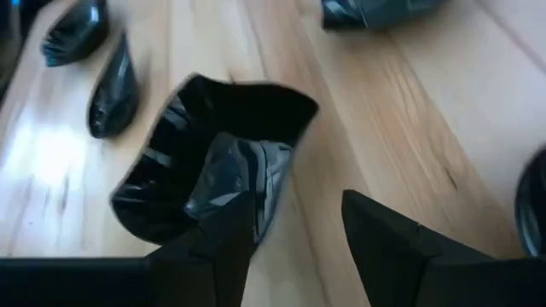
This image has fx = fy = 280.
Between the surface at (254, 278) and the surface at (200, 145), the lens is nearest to the surface at (254, 278).
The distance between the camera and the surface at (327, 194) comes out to 13.4 centimetres.
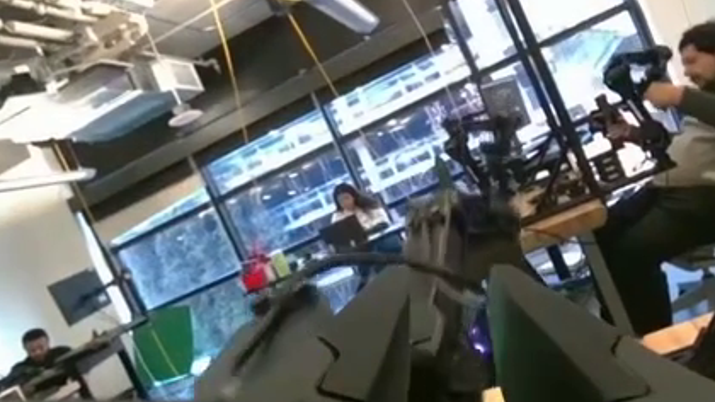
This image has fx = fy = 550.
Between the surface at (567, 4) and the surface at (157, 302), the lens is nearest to the surface at (567, 4).
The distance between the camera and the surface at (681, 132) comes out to 209.6 centimetres.
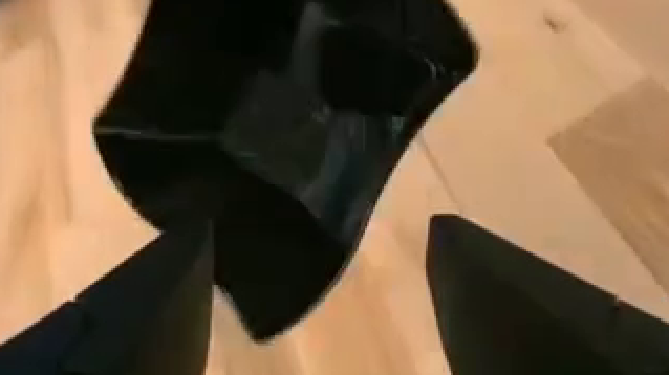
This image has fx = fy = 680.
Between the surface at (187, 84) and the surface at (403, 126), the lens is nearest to the surface at (403, 126).
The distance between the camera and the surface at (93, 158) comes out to 41.7 centimetres.
